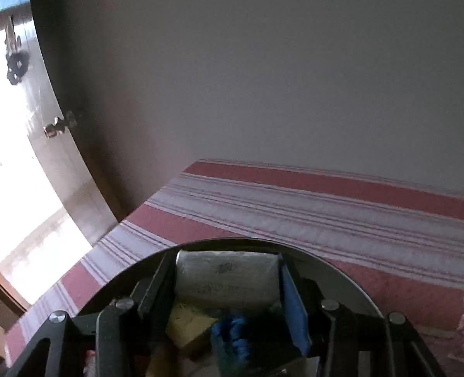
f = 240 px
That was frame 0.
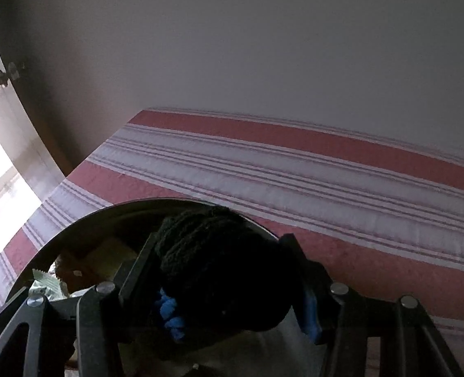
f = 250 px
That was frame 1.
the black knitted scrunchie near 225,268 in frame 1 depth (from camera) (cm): 9.0
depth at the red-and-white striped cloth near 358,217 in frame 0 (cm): 26.7
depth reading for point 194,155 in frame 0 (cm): 54.2
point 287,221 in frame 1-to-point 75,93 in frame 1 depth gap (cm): 31.1
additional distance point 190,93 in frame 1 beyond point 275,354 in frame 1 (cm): 25.5
